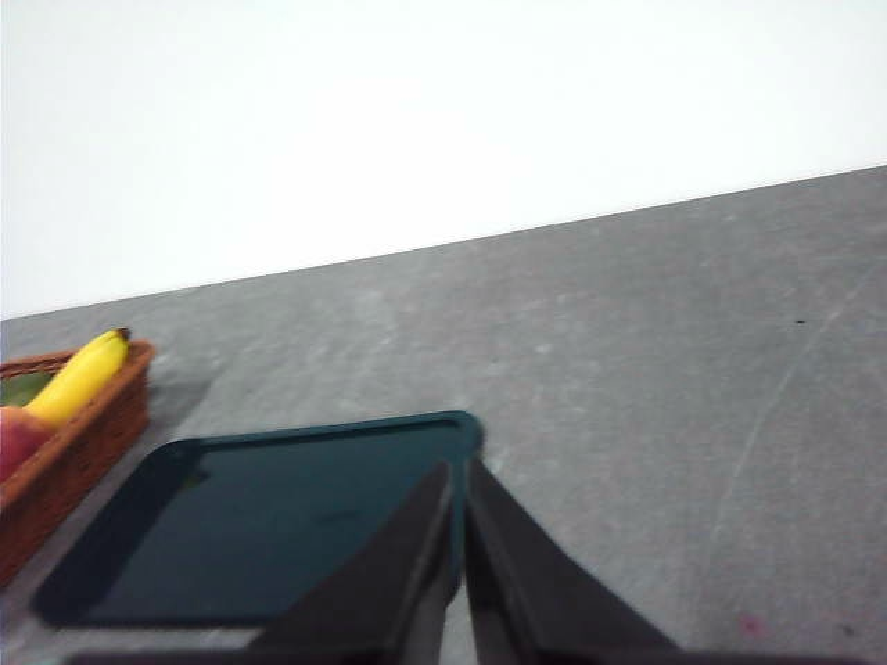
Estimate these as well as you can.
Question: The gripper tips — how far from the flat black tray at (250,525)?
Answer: Something like 31.5 cm.

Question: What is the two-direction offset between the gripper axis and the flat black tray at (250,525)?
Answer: Move the gripper 12.9 cm to the left and 18.5 cm down.

